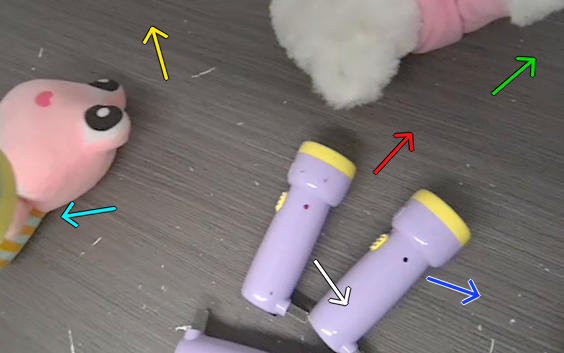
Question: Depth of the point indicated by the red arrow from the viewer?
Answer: 15 in

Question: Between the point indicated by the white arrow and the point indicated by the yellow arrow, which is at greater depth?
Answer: The point indicated by the yellow arrow

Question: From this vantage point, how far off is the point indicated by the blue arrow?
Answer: 13 in

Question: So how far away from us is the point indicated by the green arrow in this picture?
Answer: 15 in

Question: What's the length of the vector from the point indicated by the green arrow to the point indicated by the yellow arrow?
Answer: 13 in

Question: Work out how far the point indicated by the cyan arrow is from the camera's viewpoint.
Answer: 16 in

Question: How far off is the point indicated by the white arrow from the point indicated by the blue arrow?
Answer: 4 in

